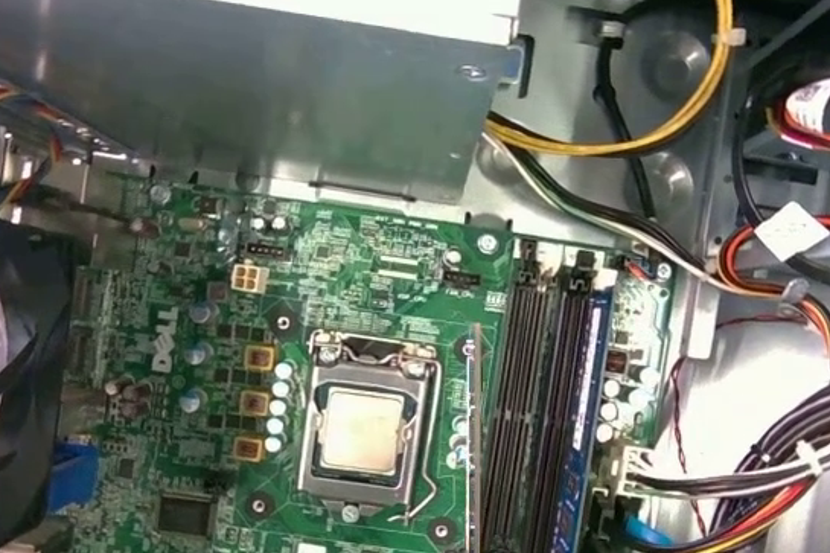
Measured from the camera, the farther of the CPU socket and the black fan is the CPU socket.
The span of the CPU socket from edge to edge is 50 mm.
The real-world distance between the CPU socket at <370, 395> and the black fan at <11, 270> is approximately 125 mm.
